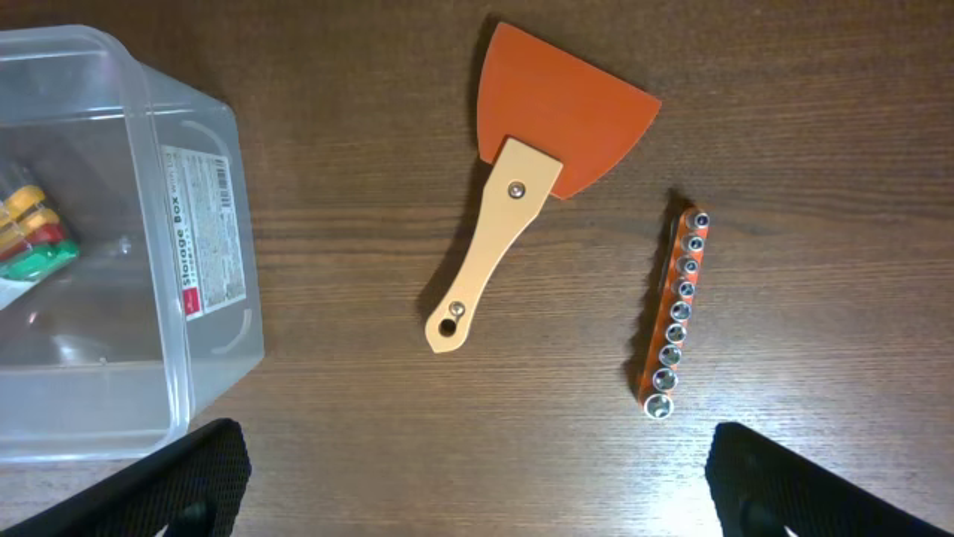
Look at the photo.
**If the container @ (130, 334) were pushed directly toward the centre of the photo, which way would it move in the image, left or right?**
right

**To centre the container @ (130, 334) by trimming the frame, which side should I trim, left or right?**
right

